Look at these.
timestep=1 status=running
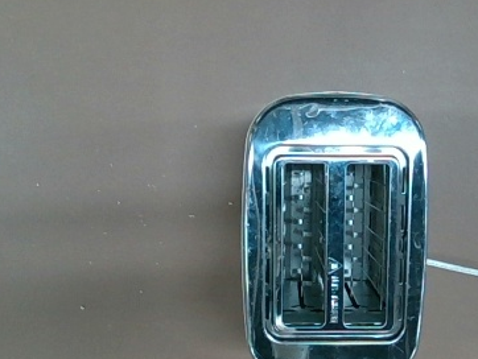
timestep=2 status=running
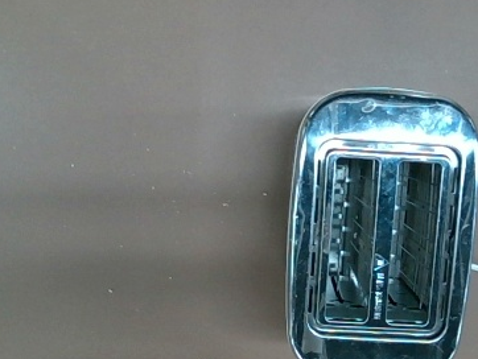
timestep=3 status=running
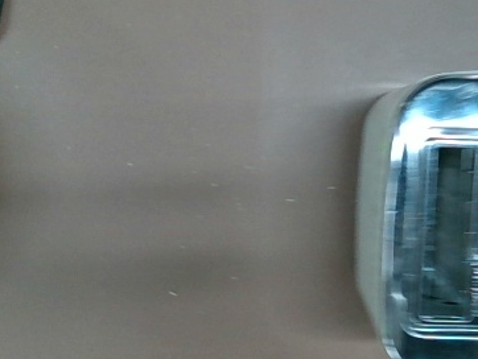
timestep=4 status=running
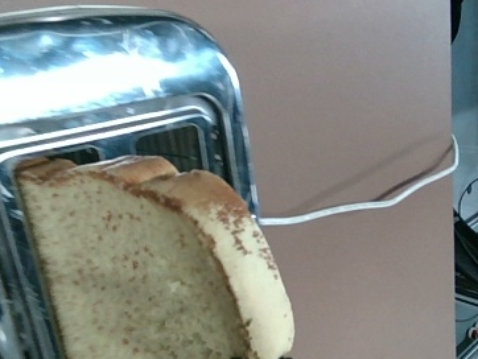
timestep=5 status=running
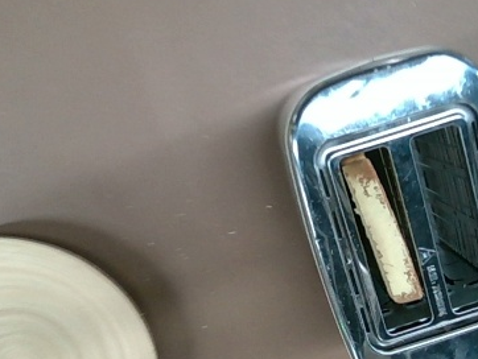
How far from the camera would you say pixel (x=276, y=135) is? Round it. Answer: 21 in
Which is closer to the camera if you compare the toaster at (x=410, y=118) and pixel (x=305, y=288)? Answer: The toaster at (x=410, y=118)
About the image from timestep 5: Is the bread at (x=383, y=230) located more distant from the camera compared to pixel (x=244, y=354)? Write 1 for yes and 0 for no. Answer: 0
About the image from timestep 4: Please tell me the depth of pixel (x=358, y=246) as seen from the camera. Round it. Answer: 25 in
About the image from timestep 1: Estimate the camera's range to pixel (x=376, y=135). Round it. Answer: 16 in
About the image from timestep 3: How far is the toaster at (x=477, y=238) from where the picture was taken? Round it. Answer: 15 in
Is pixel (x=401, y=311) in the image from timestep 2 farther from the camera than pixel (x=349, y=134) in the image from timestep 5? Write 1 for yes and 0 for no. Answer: 1
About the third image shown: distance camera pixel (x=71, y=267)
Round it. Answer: 24 in
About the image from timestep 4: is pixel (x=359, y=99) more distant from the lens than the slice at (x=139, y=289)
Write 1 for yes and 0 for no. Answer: 1
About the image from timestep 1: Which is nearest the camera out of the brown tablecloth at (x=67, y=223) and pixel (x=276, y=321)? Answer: Pixel (x=276, y=321)
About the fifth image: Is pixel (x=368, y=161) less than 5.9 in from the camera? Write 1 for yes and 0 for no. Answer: 0
